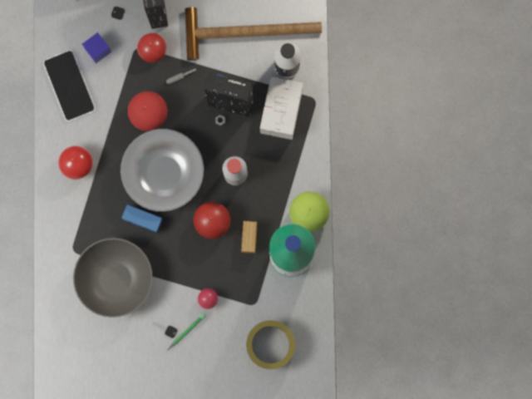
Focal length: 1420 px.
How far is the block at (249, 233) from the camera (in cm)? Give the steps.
True size ≈ 6.2 cm
Endpoints: (248, 252), (250, 222)
Size in the image = sqrt((250 - 248)^2 + (252 - 222)^2) = 30 px
Distance from the camera = focal length * true size / size in the image = 1420 * 6.2 / 30 = 293.5 cm
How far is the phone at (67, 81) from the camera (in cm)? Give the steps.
True size ≈ 14.3 cm
Endpoints: (57, 55), (81, 117)
Size in the image = sqrt((81 - 57)^2 + (117 - 55)^2) = 66 px
Distance from the camera = focal length * true size / size in the image = 1420 * 14.3 / 66 = 307.7 cm
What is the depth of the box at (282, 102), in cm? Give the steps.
True size ≈ 11.7 cm
Endpoints: (275, 135), (287, 80)
Size in the image = sqrt((287 - 275)^2 + (135 - 80)^2) = 56 px
Distance from the camera = focal length * true size / size in the image = 1420 * 11.7 / 56 = 296.7 cm
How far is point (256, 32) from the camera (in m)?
2.994
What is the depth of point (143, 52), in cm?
296.4
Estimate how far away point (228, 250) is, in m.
2.963
